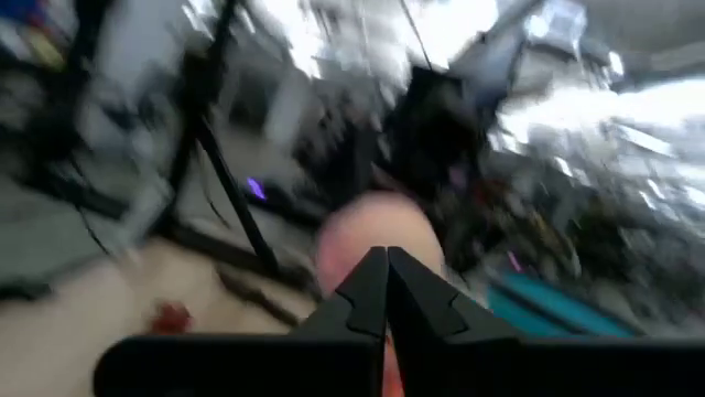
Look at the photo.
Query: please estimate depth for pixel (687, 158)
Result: 3597 mm
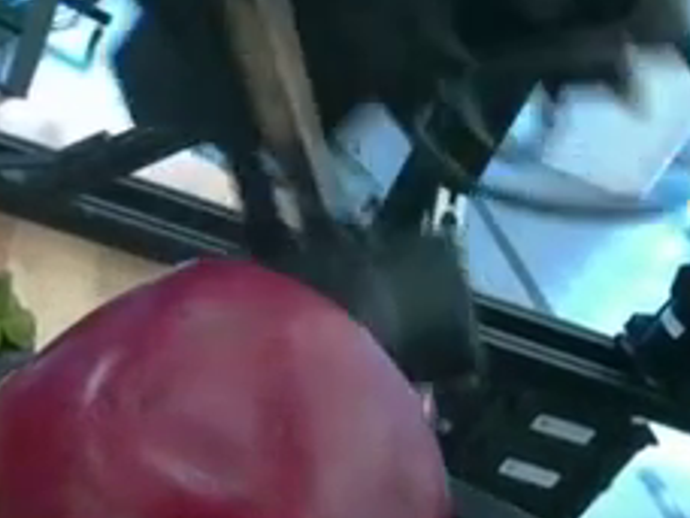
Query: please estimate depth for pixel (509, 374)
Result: 698 mm
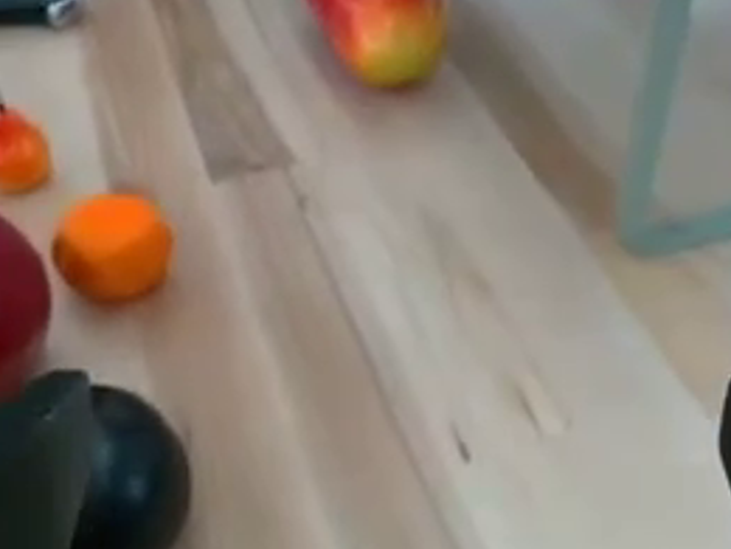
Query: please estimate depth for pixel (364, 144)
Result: 407 mm
